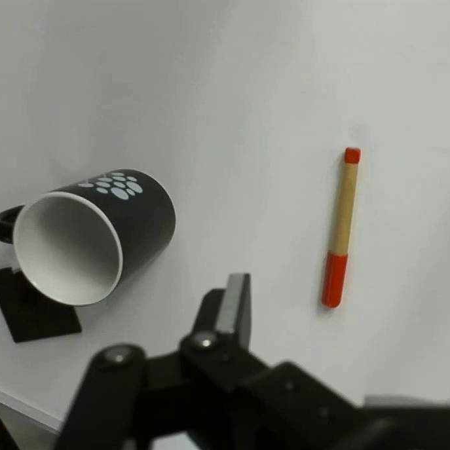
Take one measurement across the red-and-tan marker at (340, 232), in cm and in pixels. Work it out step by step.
True span ~ 13.8 cm
Edges: (330, 307), (352, 148)
Span in pixels = sqrt((352 - 330)**2 + (307 - 148)**2) = 161 px
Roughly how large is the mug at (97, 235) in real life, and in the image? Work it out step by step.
True span ~ 12.5 cm
Edges: (20, 269), (172, 203)
Span in pixels = sqrt((172 - 20)**2 + (269 - 203)**2) = 166 px
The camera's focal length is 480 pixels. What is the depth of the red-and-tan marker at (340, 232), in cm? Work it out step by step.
Depth = focal length * true span / span in pixels = 480 * 13.8 / 161 = 41.1 cm
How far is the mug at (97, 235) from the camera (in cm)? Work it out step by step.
Depth = focal length * true span / span in pixels = 480 * 12.5 / 166 = 36.1 cm
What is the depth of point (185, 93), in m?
0.397
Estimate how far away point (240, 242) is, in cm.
42.4
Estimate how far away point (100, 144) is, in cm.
42.0
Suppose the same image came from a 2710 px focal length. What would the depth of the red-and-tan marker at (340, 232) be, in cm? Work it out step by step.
Depth = focal length * true span / span in pixels = 2710 * 13.8 / 161 = 232.3 cm
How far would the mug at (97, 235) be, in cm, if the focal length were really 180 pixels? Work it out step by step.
Depth = focal length * true span / span in pixels = 180 * 12.5 / 166 = 13.6 cm
